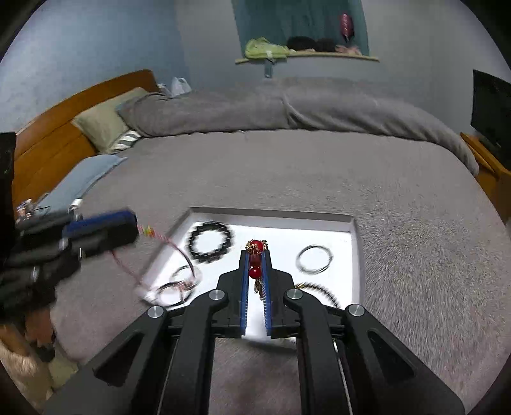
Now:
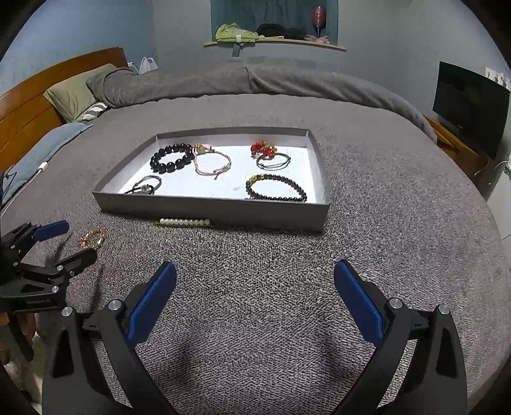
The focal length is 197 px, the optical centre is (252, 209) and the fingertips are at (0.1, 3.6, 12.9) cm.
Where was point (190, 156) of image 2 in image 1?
[228, 243]
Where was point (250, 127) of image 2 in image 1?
[291, 212]
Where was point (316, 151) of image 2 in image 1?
[359, 243]
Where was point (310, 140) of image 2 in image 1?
[354, 228]
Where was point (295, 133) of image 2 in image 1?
[339, 219]
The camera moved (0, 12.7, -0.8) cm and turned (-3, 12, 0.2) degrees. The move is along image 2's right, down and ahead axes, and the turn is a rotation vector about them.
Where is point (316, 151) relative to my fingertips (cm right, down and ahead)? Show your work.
Match in image 1: (359, 243)
Lens distortion: too large to triangulate
Depth by eye ≈ 25.5 cm
Right of the camera ≈ 8.9 cm
Down from the camera ≈ -8.0 cm
From the fingertips = (right, down, depth) - fingertips = (8.9, -8.0, 25.5) - (0.1, 3.6, 12.9) = (8.8, -11.6, 12.6) cm
Is that point where the fingertips would close? no
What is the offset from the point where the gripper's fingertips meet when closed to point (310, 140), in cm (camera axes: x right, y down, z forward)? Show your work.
Match in image 1: (354, 228)
Lens distortion: too large to triangulate
Depth by eye ≈ 28.8 cm
Right of the camera ≈ 9.1 cm
Down from the camera ≈ -10.9 cm
From the fingertips = (right, down, depth) - fingertips = (9.1, -10.9, 28.8) - (0.1, 3.6, 12.9) = (9.0, -14.5, 15.9) cm
Is that point where the fingertips would close? no
